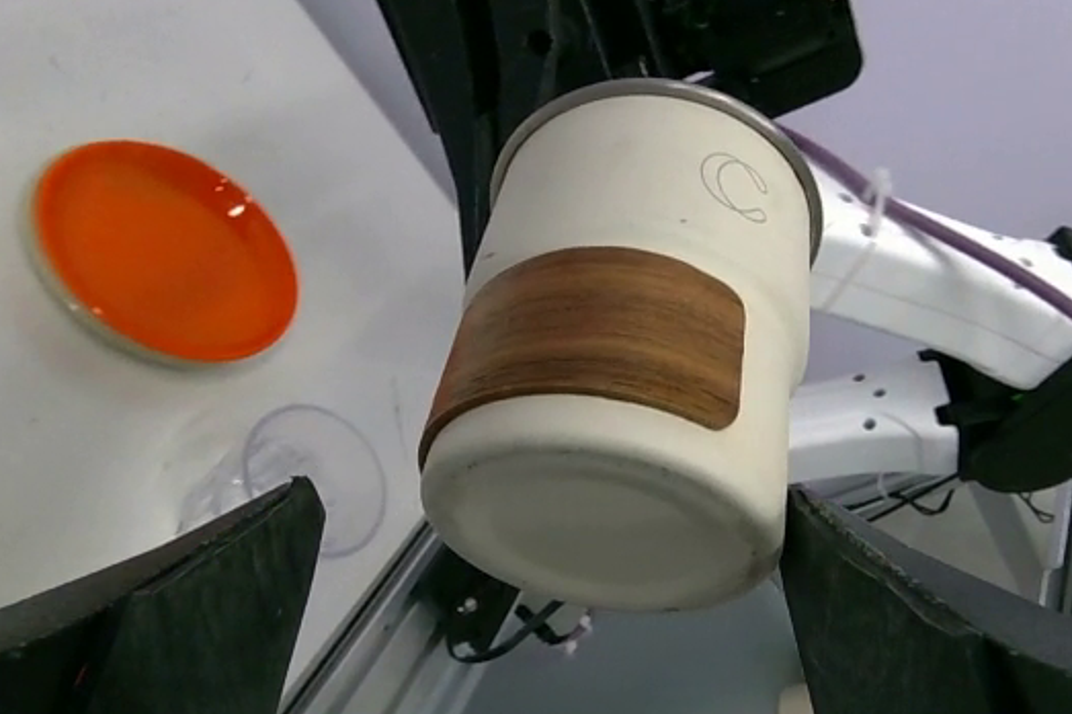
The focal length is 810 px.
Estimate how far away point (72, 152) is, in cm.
45.3
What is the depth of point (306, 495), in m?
0.15
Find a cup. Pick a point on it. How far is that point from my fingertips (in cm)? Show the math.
Where the fingertips would meet: at (545, 501), depth: about 14.9 cm
Cup: at (605, 442), depth: about 11.8 cm
Forward = object depth - fingertip depth = 11.8 - 14.9 = -3.1 cm
Right of the fingertips: about 1.0 cm
Down from the fingertips: about -1.2 cm
Total distance = sqrt(forward^2 + right^2 + down^2) = sqrt((-3.1)^2 + 1.0^2 + (-1.2)^2) = 3.5 cm
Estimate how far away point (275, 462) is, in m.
0.50
